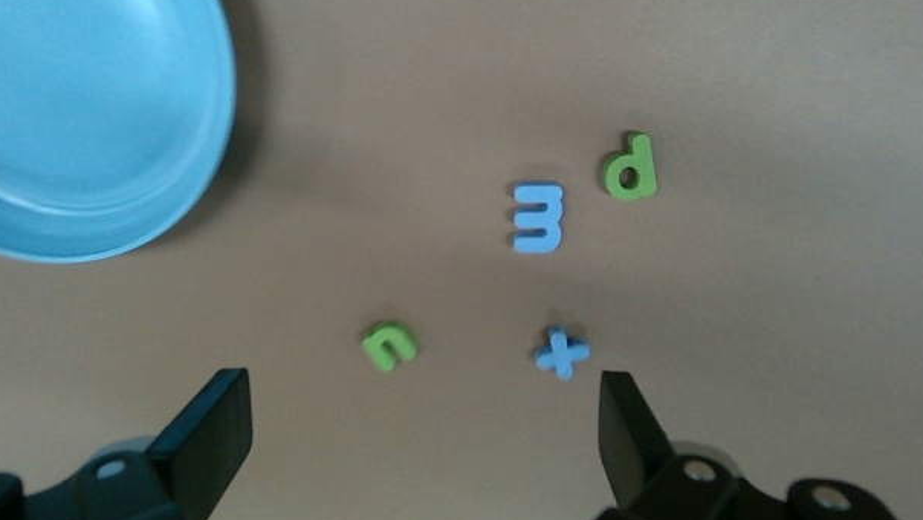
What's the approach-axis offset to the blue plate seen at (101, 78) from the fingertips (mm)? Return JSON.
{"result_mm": 134}

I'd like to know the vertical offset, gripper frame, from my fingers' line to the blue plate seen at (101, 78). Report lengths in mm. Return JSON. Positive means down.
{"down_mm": -101}

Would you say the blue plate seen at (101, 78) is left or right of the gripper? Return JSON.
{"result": "left"}

